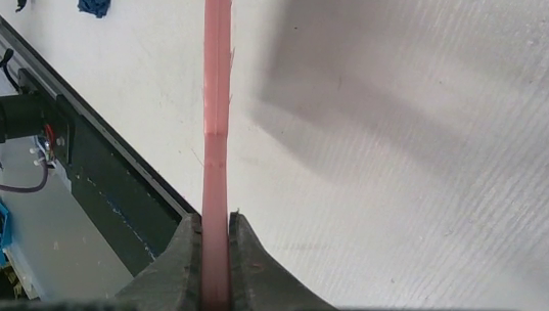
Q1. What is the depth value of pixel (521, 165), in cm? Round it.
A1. 21 cm

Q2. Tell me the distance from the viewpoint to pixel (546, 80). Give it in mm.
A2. 202 mm

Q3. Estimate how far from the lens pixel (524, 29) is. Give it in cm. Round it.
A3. 20 cm

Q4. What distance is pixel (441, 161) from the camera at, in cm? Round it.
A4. 24 cm

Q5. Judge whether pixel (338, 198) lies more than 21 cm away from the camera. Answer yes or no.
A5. yes

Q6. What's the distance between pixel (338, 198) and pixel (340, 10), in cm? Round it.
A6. 11 cm

